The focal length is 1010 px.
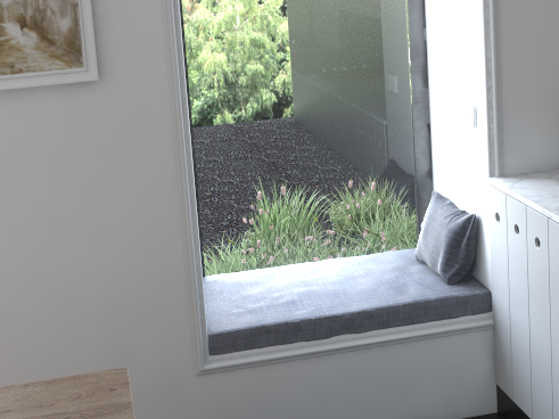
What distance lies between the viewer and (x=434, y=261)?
12.6 ft

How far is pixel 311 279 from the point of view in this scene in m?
3.89

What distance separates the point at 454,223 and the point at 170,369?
45.7 inches

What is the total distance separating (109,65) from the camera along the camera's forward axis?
3188 mm

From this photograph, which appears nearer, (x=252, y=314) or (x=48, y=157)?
(x=48, y=157)

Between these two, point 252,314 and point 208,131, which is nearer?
point 252,314

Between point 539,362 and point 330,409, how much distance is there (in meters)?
0.76

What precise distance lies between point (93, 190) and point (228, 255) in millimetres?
913

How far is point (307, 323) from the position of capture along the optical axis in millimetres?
3571

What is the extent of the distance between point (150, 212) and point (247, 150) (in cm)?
74

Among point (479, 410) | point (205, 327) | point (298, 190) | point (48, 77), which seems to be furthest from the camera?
point (298, 190)

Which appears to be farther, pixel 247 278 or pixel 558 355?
pixel 247 278

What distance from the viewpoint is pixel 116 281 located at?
3.38 metres

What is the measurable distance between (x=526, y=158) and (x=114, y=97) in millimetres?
1465

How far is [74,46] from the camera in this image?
313cm

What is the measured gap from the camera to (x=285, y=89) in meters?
3.94

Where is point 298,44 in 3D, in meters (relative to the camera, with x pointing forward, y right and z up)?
(3.91, 0.07, 0.64)

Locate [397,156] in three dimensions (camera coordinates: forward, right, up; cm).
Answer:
(411, 48, 22)

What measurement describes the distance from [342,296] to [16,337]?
45.3 inches

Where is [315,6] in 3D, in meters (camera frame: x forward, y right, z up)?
(3.88, 0.14, 0.79)

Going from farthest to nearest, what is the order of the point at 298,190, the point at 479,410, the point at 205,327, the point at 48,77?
the point at 298,190
the point at 479,410
the point at 205,327
the point at 48,77

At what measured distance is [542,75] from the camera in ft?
11.5

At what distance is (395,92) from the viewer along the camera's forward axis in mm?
4040
